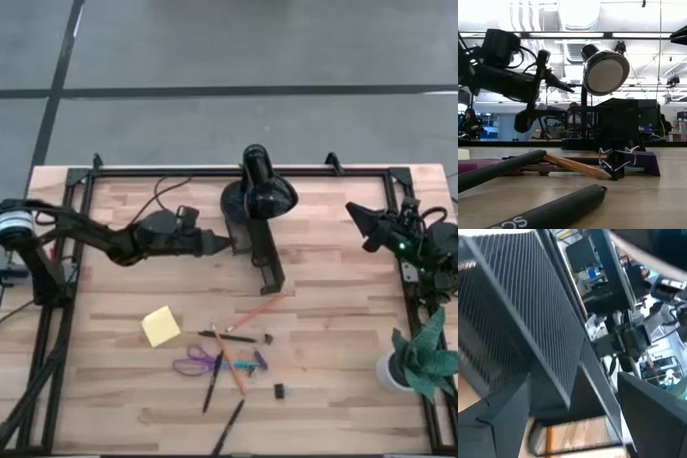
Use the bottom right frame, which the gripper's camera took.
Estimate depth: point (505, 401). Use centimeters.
The camera is 7.0 centimeters from point (505, 401).

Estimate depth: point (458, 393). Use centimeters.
The camera is 16.9 centimeters from point (458, 393).

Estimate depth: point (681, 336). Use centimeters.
The camera is 46.3 centimeters from point (681, 336).

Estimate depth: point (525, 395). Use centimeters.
The camera is 9.0 centimeters from point (525, 395).

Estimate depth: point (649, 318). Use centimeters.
The camera is 57.8 centimeters from point (649, 318).

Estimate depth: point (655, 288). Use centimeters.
The camera is 39.7 centimeters from point (655, 288).

